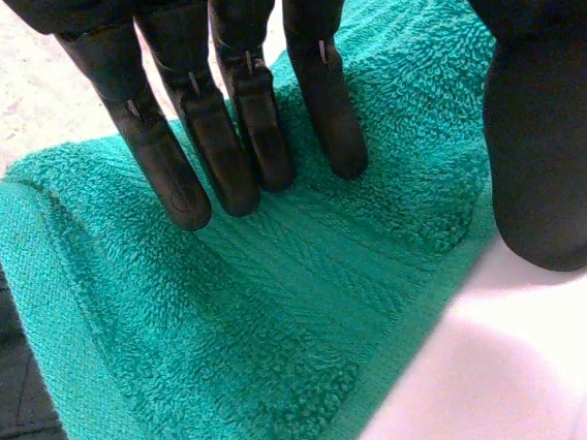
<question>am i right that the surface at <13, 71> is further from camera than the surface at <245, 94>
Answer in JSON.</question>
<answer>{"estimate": true}</answer>
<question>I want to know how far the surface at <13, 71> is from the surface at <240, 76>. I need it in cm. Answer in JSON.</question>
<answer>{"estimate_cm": 45.9}</answer>
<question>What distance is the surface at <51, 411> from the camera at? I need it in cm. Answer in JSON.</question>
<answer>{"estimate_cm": 13.7}</answer>
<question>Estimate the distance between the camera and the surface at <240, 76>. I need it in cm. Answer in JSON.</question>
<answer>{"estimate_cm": 14.1}</answer>
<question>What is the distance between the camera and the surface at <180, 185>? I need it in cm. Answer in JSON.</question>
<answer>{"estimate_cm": 13.3}</answer>
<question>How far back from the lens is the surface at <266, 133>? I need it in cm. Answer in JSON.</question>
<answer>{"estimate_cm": 14.4}</answer>
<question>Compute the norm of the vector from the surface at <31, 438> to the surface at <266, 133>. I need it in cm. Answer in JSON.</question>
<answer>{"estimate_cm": 12.7}</answer>
